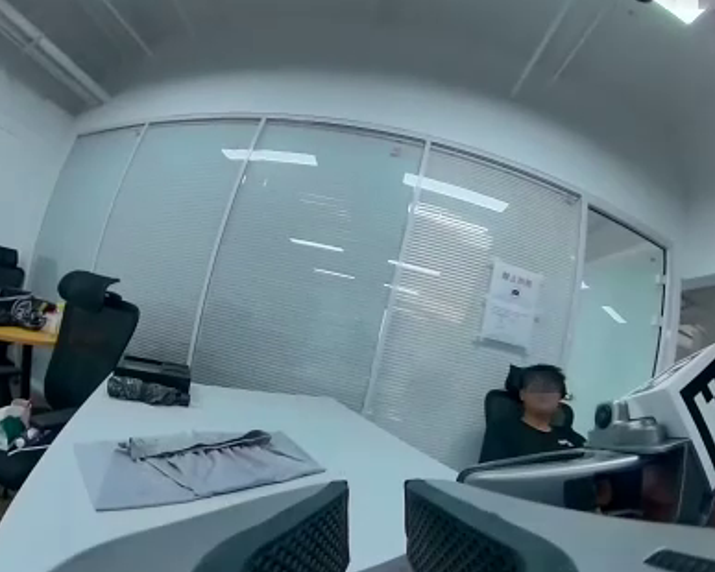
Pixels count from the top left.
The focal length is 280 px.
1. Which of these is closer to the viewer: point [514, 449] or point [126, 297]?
Point [514, 449], it seems.
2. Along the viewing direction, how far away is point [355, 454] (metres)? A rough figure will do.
Roughly 0.7 meters.
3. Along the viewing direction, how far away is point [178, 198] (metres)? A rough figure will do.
Roughly 1.7 meters.
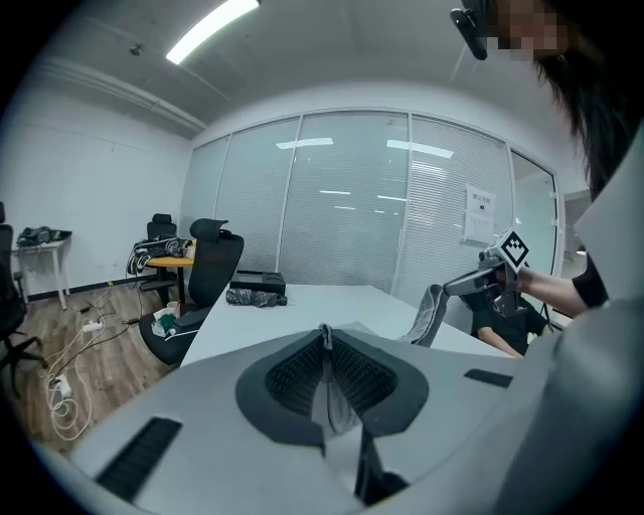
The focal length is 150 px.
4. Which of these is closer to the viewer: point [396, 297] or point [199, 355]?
Point [199, 355], it seems.
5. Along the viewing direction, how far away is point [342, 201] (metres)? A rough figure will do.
Roughly 1.3 meters.
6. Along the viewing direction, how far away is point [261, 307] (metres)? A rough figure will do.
Roughly 0.6 meters.
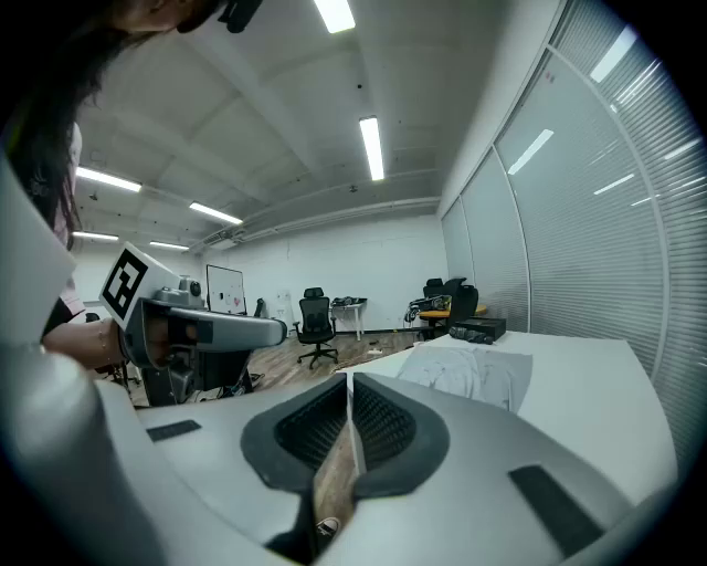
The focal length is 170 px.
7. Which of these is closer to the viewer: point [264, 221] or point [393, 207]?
Point [393, 207], it seems.
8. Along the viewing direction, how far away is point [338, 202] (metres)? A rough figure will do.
Roughly 3.6 meters.
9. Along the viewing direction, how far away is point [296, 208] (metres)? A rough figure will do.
Roughly 3.8 meters.
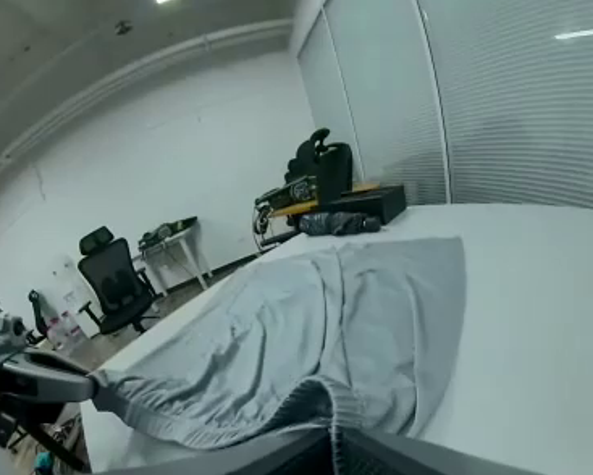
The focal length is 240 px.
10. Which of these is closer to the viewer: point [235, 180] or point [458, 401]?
Point [458, 401], it seems.
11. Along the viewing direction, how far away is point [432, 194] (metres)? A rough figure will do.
Roughly 1.4 meters.
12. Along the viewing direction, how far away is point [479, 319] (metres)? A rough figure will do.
Roughly 0.2 meters.
